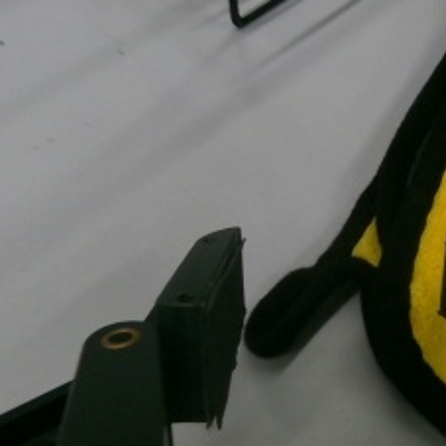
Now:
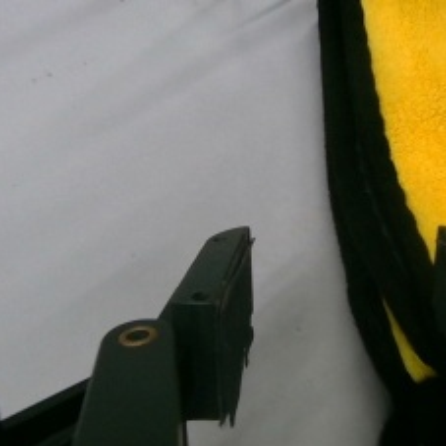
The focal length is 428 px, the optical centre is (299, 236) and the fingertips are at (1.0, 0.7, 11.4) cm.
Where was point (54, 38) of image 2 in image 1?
[52, 99]
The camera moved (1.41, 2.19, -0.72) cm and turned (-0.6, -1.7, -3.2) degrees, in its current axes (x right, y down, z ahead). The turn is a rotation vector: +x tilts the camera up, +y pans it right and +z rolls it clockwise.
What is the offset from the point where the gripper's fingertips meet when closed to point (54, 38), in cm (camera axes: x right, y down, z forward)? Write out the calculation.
Same point in image 1: (52, 99)
Lens distortion: small
Corrected for the turn = (52, 99) rotated by (0.6, 1.7, 3.2) degrees = (76, 83)
Disparity in y = 83 - 38 = 45 px
Pixels from centre = 83 - 236 = -153 px
Depth = (focal length * move down - pixels from centre * move ahead) / disparity = (428 * 2.19 - (-153) * (-0.72)) / 45 = (937.32 - 110.16) / 45 = 827.16 / 45 = 18.4 cm
Right of the camera: about -10.7 cm
Down from the camera: about -8.6 cm
Offset = (right, down, depth) - fingertips = (-10.7, -8.6, 18.4) - (1.0, 0.7, 11.4) = (-11.7, -9.3, 7.0) cm
Between the fingers? no
